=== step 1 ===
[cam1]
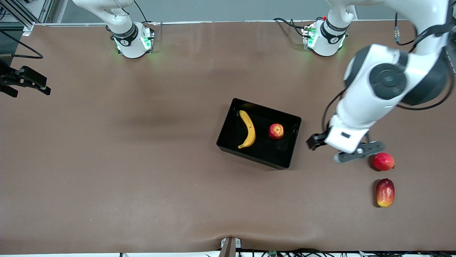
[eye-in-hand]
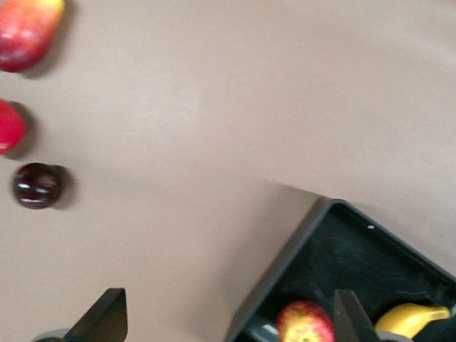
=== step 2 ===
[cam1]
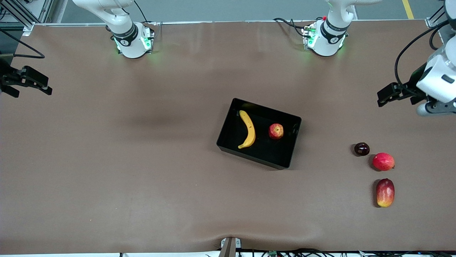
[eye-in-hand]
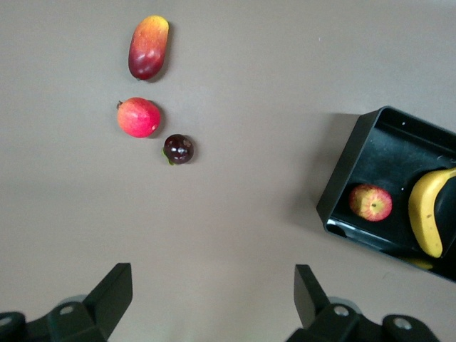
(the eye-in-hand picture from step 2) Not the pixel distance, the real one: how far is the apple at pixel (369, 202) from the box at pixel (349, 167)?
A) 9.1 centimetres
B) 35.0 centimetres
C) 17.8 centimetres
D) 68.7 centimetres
A)
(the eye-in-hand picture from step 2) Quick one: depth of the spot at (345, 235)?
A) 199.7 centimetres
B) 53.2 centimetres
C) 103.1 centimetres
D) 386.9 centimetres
B)
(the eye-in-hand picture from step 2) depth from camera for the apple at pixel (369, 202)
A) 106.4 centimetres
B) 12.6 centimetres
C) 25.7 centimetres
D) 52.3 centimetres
D)
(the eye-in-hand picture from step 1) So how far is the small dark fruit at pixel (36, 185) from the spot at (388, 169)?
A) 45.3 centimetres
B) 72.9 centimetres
A)
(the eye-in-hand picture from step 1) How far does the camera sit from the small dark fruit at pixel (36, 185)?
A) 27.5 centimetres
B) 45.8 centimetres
B)
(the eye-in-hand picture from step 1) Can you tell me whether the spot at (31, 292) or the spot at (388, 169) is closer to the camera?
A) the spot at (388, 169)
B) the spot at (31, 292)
A)
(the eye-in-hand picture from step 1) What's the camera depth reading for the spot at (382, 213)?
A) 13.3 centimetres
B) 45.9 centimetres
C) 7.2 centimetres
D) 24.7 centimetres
B)
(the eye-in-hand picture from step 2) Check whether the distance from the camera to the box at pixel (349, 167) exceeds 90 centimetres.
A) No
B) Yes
A)
